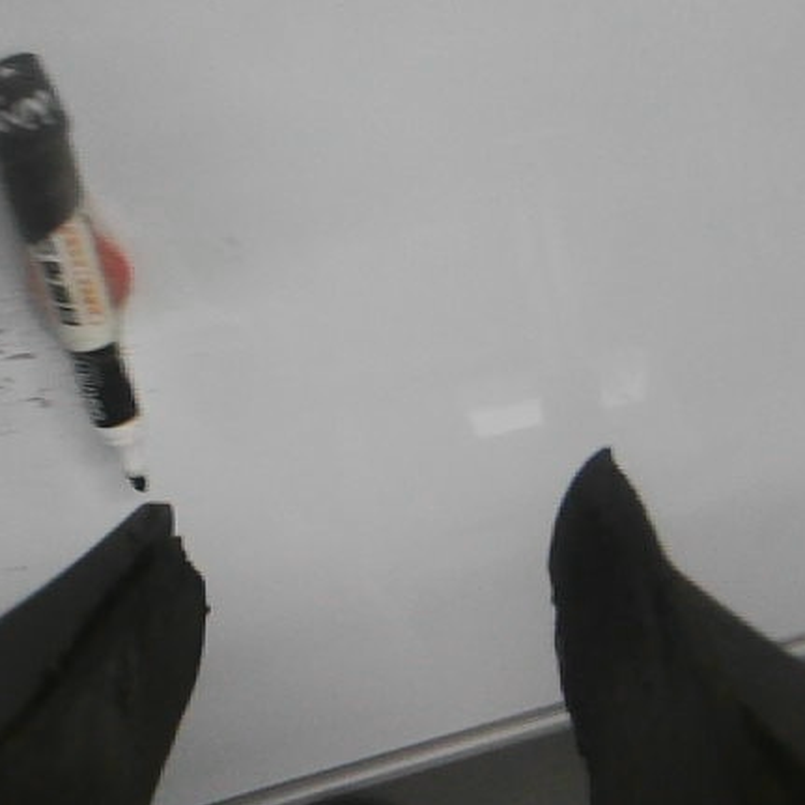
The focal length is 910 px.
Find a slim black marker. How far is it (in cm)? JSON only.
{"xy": [23, 112], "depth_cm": 23.0}
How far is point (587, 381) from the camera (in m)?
0.342
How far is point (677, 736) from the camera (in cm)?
8.2
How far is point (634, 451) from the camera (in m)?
0.363
